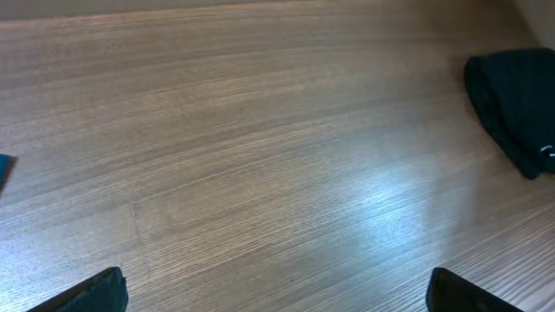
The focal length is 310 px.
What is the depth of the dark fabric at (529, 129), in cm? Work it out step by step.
Physical size ~ 25.6 cm
Edges: (521, 50), (534, 177)
Size in pixels = sqrt((534 - 521)**2 + (177 - 50)**2) = 128 px
Depth = focal length * physical size / size in pixels = 310 * 25.6 / 128 = 62.0 cm
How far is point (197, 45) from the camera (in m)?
0.466
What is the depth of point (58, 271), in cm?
32.8
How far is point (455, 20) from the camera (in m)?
0.672
